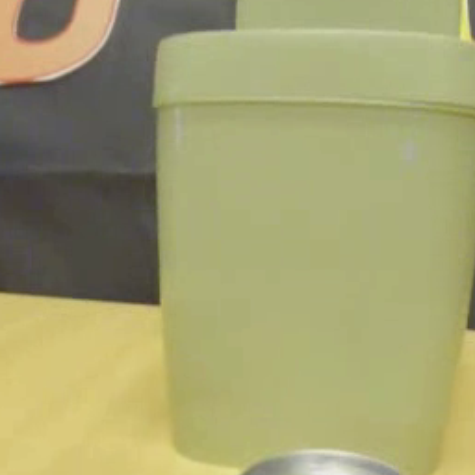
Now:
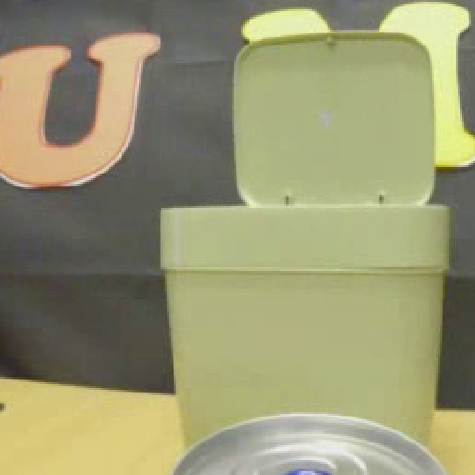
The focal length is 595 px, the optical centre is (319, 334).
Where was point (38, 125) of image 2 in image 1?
[11, 22]
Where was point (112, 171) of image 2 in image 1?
[86, 66]
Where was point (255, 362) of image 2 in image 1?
[261, 216]
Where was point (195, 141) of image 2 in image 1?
hidden
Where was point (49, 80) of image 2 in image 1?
out of view
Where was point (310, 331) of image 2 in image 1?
[333, 177]
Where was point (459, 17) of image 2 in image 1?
out of view
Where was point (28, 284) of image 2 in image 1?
out of view
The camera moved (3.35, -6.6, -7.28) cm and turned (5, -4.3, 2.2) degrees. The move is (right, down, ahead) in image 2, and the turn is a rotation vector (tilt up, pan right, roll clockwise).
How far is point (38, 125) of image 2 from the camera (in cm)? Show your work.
Match in image 1: (11, 22)
Lens distortion: too large to triangulate
Depth ≈ 84.6 cm
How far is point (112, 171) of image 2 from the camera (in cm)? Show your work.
Match in image 1: (86, 66)
Lens distortion: too large to triangulate
Depth ≈ 85.5 cm
